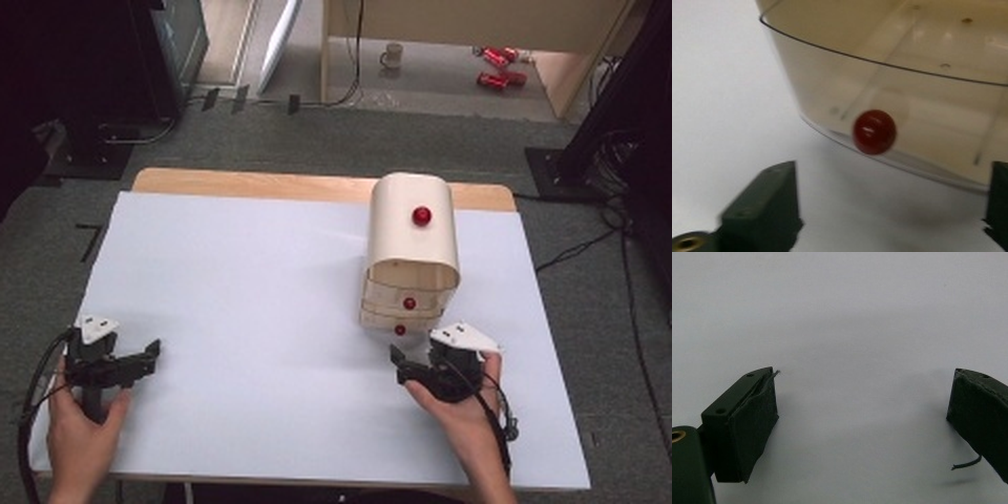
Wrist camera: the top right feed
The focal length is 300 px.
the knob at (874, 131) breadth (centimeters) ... 1.8
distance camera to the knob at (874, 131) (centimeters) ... 11.7
